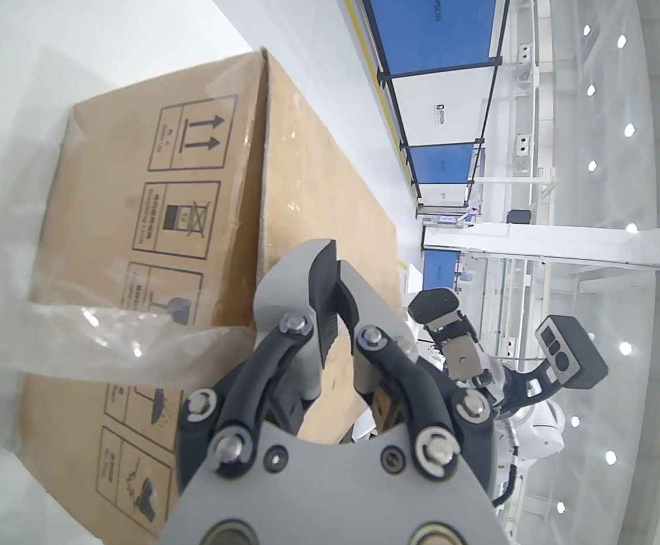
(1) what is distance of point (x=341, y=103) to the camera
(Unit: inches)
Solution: 77.3in
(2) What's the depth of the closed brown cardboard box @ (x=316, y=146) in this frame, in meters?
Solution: 0.148m
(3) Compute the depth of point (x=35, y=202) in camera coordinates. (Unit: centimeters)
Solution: 16.8cm
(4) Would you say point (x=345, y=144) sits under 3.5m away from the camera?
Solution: Yes
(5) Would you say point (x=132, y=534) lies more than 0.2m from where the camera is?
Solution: No
